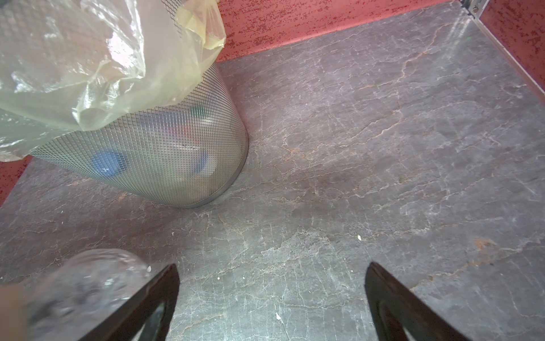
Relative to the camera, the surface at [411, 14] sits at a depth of 41.0 centimetres.
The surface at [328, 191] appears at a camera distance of 29.1 centimetres.
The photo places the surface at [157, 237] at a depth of 33.1 centimetres.
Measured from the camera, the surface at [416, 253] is 23.0 centimetres away.
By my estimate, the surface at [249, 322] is 24.3 centimetres from the camera.
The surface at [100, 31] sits 11.0 centimetres from the camera.
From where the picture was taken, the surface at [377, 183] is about 27.8 centimetres away.
